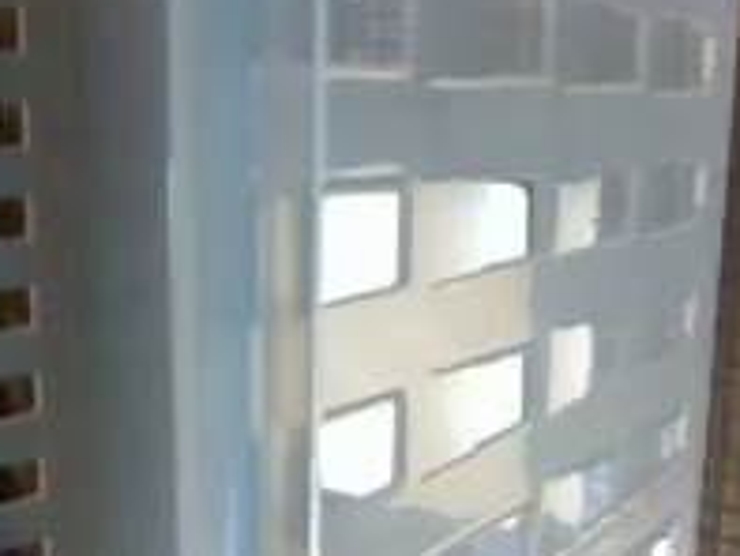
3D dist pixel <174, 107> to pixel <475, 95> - 6.2 centimetres
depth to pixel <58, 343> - 19.9 centimetres
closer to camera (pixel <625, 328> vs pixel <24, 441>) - pixel <625, 328>
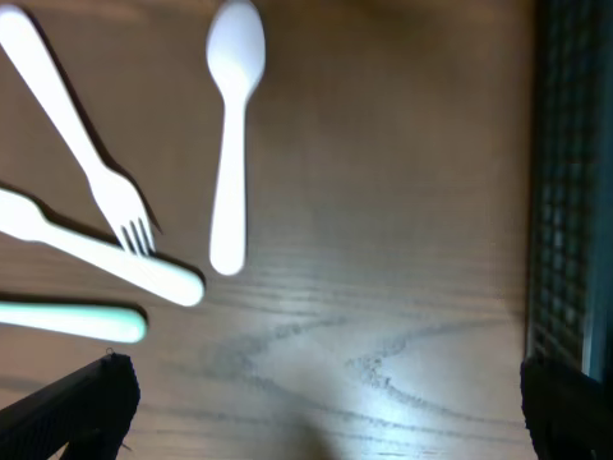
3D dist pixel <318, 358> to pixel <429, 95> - 18.0 centimetres
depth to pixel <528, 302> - 26.0 centimetres
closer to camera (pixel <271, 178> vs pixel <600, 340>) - pixel <600, 340>
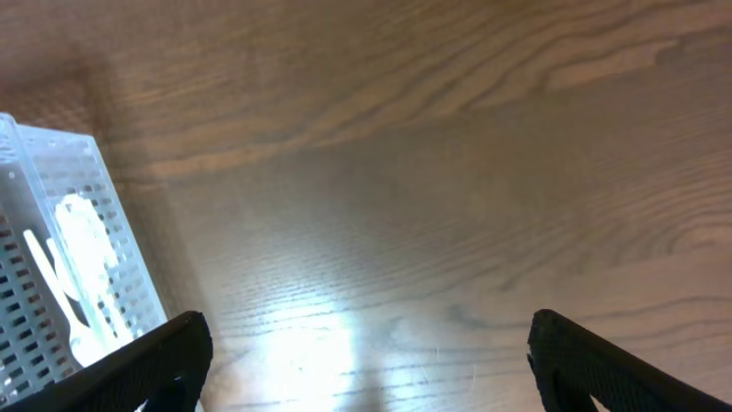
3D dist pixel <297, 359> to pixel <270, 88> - 26.9 centimetres
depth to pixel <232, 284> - 36.8 centimetres
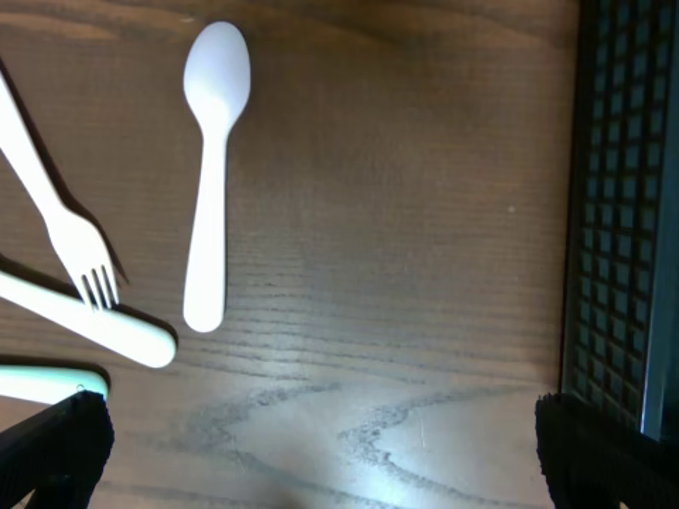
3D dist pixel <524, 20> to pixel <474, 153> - 7.0 centimetres
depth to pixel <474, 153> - 24.4 centimetres
